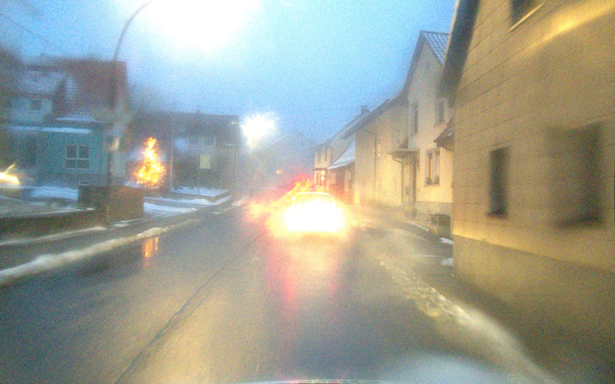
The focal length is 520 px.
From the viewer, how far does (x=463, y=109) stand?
8.70 m

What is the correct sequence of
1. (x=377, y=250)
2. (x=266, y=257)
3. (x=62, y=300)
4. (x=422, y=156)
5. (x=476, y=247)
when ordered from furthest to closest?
1. (x=422, y=156)
2. (x=377, y=250)
3. (x=266, y=257)
4. (x=476, y=247)
5. (x=62, y=300)

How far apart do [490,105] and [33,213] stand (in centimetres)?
1107

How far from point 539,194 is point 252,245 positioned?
9.22 m

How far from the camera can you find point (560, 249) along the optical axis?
17.8 feet

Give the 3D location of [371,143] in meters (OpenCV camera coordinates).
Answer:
(4.49, -3.31, 39.47)

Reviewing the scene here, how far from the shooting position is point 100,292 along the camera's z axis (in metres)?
7.44

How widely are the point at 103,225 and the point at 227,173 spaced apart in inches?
1912

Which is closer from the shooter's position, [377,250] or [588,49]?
[588,49]

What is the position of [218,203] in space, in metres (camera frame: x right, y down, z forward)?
(-6.96, 1.05, 38.42)

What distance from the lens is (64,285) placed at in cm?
793

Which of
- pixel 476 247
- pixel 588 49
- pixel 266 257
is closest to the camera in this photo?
pixel 588 49

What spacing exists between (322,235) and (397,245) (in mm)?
2573

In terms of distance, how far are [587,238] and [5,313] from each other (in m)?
6.59

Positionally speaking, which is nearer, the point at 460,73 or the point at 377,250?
the point at 460,73

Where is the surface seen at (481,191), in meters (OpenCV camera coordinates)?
(2.56, 0.04, 7.81)

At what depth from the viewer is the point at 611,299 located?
4.55 meters

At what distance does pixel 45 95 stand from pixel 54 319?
34471 mm

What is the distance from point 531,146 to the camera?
6.09 meters

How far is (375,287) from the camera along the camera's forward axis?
826cm

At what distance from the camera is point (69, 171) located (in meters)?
36.3

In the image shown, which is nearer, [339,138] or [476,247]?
[476,247]

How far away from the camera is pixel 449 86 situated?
9.21 metres
